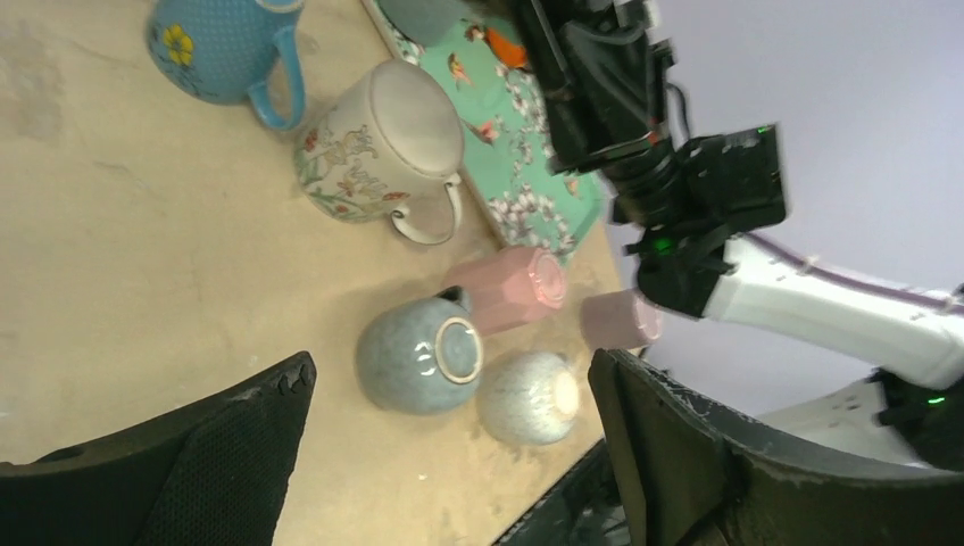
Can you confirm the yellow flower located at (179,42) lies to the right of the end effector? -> Nope
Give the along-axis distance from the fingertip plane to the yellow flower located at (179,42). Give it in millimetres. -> 260 millimetres
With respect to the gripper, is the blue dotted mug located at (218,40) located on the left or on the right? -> Left
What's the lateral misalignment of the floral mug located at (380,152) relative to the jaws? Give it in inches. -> Left 2.9 inches
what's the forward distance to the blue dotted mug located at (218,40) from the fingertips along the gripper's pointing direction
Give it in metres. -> 0.256 metres
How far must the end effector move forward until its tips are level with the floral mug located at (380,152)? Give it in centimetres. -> 23.0 centimetres
